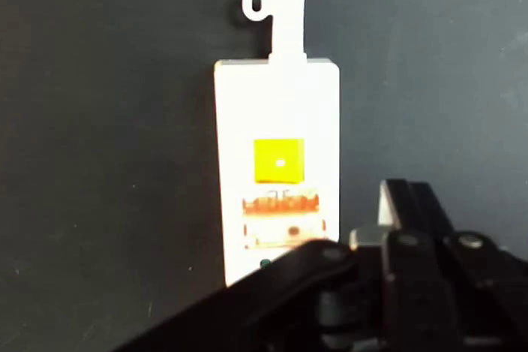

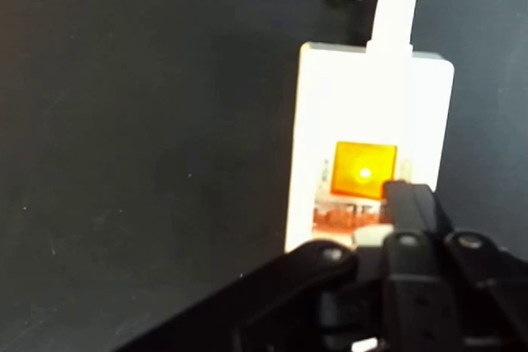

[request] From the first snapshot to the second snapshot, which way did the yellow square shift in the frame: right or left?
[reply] right
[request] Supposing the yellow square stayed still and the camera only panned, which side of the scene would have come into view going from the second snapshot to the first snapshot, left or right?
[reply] right
